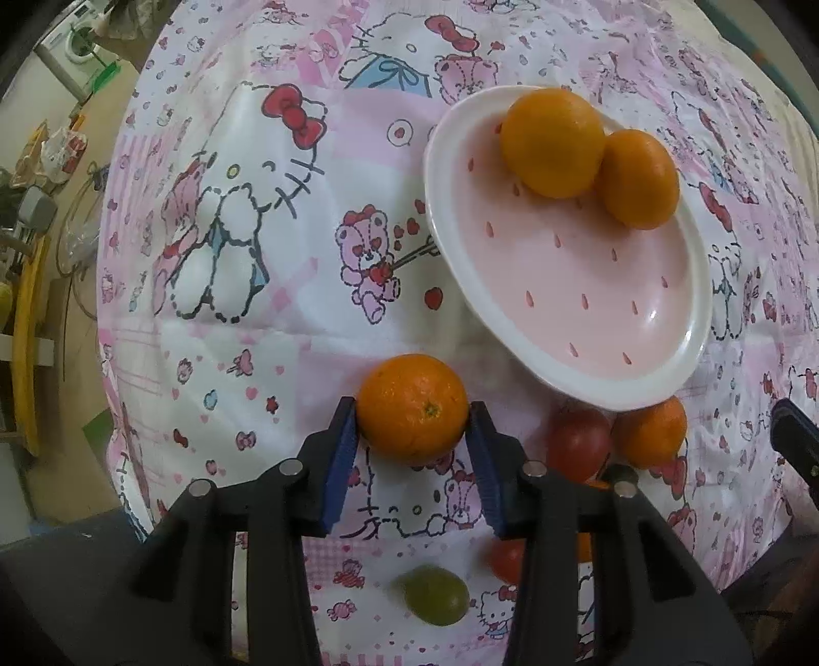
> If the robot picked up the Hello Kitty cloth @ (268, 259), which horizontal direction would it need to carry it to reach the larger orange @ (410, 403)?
right
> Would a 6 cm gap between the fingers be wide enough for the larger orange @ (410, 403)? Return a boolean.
True
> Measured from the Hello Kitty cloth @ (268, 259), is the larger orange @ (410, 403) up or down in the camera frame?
down
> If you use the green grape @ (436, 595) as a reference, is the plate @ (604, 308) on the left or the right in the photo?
right
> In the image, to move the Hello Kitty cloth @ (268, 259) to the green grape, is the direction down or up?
down
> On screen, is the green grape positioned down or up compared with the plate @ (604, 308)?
down
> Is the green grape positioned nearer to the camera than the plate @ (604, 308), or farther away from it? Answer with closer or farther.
closer
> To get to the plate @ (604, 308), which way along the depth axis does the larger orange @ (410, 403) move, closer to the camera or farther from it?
farther
